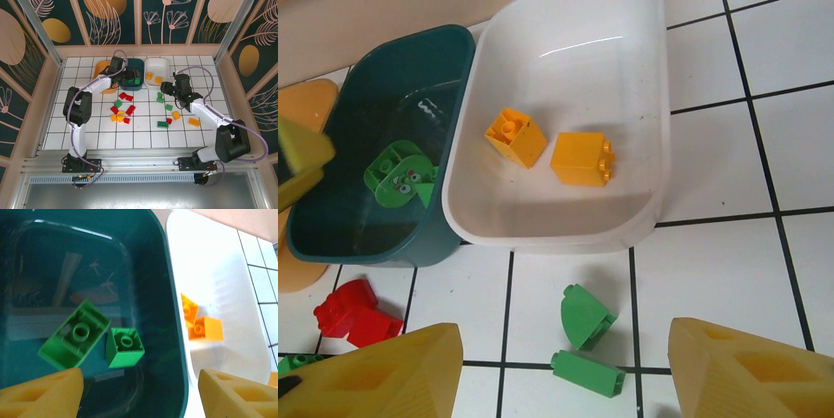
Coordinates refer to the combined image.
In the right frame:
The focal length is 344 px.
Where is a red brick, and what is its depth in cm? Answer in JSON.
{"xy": [355, 314], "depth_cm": 30.5}
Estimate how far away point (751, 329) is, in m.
0.211
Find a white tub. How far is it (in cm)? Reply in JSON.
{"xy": [573, 79], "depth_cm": 33.9}
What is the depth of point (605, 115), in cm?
31.0
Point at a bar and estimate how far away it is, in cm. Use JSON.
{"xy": [588, 374], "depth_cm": 20.5}
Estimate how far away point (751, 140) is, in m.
0.257
